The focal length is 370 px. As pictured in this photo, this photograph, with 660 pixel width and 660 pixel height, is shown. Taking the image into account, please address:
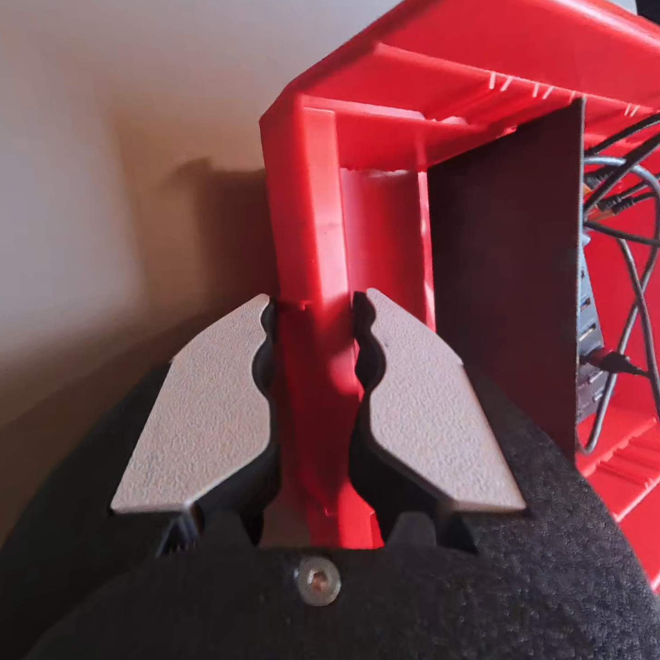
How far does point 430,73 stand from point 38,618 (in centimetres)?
13.6

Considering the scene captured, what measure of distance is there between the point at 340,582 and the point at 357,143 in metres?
0.14

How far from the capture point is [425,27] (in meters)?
0.08

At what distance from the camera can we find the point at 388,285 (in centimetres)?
19.3

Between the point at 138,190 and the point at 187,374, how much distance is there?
3.22 inches

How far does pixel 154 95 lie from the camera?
0.13 metres

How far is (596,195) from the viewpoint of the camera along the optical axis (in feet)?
0.57

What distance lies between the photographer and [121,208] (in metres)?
0.13

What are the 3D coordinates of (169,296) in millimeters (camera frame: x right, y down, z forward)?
(-63, -13, 141)

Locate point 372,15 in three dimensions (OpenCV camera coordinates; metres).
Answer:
(0.020, -0.151, 0.173)

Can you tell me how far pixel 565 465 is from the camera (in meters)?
0.07

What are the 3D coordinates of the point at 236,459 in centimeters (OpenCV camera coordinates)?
(-1.8, 2.5, 7.0)

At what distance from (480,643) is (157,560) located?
43 millimetres

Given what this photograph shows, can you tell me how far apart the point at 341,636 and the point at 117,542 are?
0.04 meters

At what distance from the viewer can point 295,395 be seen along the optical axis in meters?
0.14

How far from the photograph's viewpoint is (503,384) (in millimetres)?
186

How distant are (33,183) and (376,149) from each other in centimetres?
12.2

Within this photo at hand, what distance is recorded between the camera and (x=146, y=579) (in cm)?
4.9
